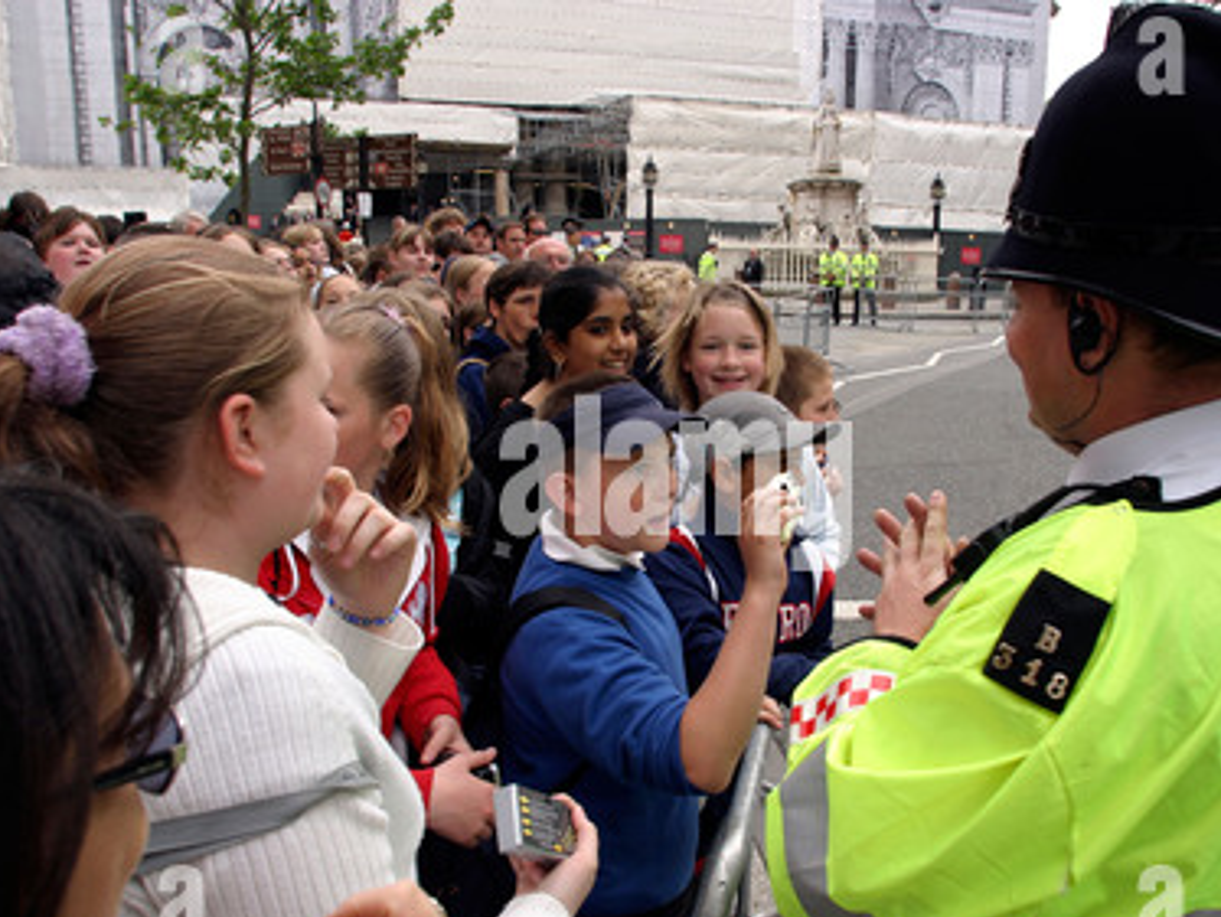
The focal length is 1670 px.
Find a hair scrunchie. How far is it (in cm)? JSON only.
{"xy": [50, 354], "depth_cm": 157.6}
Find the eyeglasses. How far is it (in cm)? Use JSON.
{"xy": [151, 761], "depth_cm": 123.7}
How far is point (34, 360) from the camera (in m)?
1.569
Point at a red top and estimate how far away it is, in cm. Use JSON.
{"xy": [422, 670], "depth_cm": 231.8}
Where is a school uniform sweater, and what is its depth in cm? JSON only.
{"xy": [605, 722], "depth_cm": 190.8}
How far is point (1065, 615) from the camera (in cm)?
144.4
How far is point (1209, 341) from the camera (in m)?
1.513
